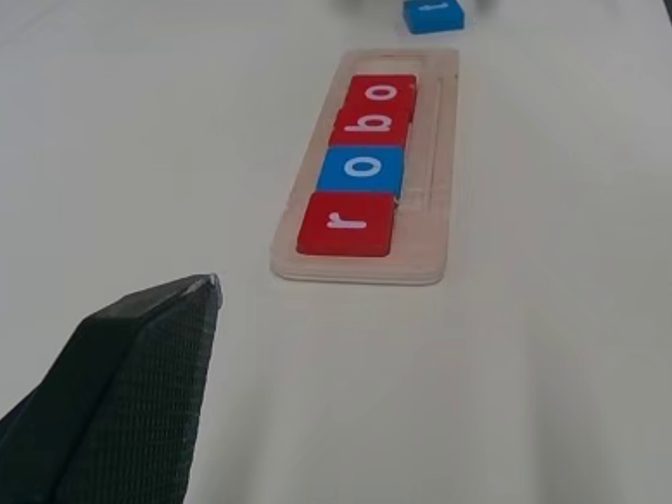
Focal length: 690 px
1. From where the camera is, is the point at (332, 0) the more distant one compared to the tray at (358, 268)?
Yes
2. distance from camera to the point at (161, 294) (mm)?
Approximately 91 millimetres
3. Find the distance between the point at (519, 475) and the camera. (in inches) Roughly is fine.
Approximately 7 inches
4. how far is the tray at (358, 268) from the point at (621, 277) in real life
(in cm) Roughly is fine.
Approximately 9 centimetres
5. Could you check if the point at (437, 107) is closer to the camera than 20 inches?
Yes
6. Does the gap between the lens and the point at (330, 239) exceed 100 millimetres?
Yes
